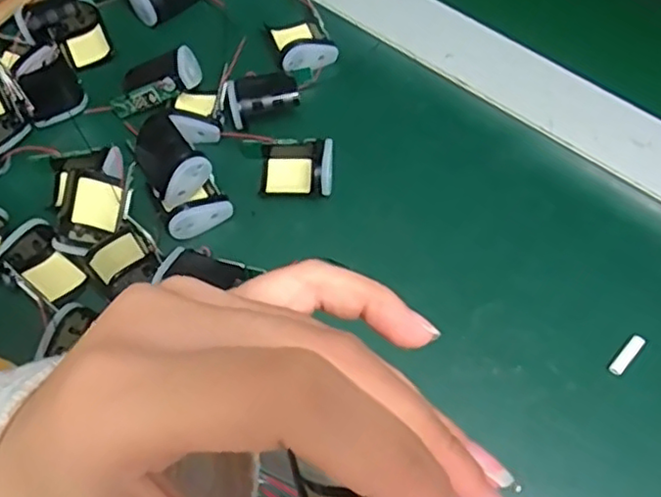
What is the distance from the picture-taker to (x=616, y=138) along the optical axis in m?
0.37

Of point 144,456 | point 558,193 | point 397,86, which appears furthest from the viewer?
point 397,86

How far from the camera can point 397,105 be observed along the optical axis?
0.39 metres

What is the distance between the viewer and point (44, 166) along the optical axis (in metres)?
0.37

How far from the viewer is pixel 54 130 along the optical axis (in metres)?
0.39

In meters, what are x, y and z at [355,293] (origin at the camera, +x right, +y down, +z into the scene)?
(0.007, 0.012, 0.165)

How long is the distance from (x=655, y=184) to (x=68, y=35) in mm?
375

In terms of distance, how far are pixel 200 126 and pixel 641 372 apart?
27.2 centimetres

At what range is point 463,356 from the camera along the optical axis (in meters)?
0.32

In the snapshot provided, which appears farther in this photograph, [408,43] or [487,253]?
[408,43]

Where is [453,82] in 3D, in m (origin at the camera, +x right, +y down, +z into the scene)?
(0.076, -0.102, 0.391)

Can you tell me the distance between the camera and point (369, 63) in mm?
399

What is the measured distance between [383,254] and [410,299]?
30mm

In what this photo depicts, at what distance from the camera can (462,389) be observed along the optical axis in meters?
0.32

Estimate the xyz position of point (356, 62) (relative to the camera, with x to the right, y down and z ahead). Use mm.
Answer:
(17, -117, 400)

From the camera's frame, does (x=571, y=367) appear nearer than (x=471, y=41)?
Yes

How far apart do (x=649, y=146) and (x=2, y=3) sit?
419mm

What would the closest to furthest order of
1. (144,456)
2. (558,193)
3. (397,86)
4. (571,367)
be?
(144,456)
(571,367)
(558,193)
(397,86)

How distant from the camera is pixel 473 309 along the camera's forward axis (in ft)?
1.09

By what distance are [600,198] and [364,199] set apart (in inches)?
5.17

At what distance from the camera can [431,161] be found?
37.3cm

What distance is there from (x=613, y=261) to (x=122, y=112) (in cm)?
29.6

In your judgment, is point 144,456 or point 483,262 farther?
point 483,262
